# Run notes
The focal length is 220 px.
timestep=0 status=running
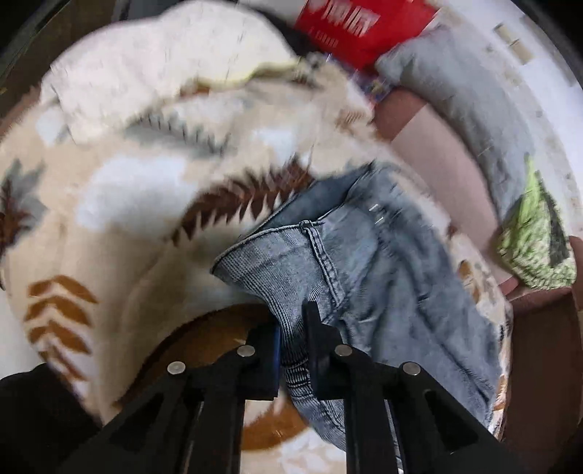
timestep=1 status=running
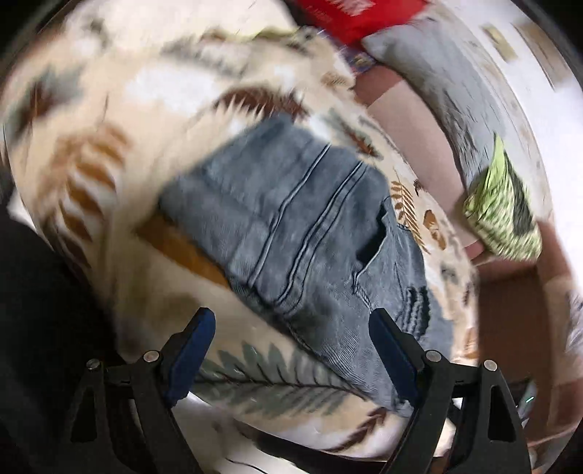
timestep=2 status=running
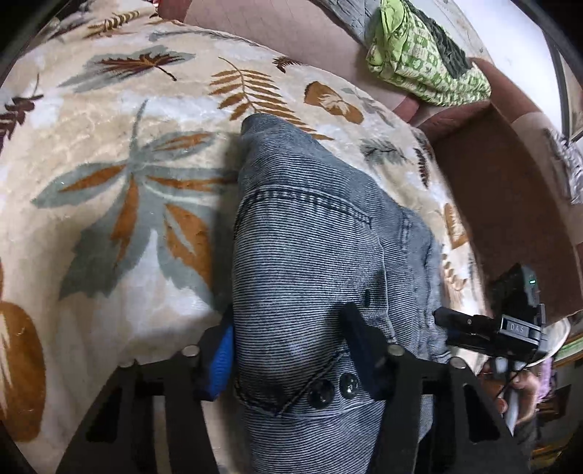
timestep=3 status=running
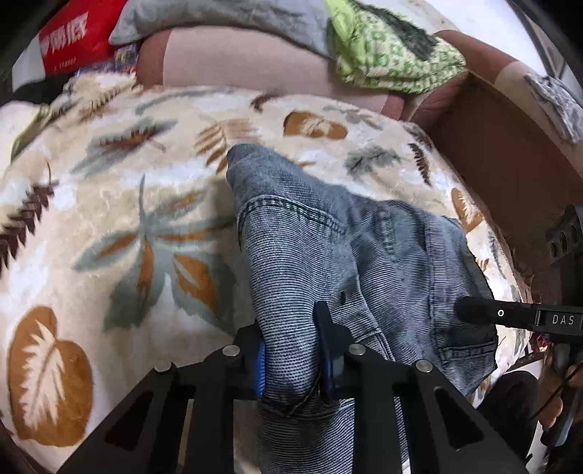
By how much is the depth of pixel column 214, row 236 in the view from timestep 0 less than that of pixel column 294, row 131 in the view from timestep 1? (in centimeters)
3.2

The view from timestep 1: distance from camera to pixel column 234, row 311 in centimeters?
14.1

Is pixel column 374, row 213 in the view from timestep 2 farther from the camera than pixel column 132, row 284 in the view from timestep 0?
Yes.

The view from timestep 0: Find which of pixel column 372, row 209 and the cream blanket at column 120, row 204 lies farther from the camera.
pixel column 372, row 209

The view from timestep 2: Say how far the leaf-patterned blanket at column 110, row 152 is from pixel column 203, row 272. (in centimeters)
10.8

